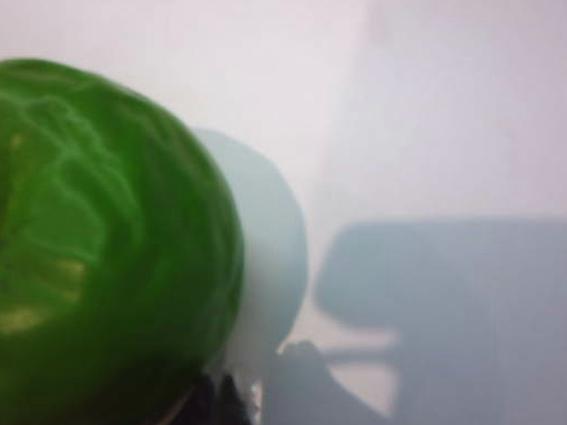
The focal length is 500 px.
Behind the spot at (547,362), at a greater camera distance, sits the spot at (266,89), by 2.7 centimeters.
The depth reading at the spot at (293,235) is 14.0 centimeters.
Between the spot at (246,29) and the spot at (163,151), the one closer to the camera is the spot at (163,151).
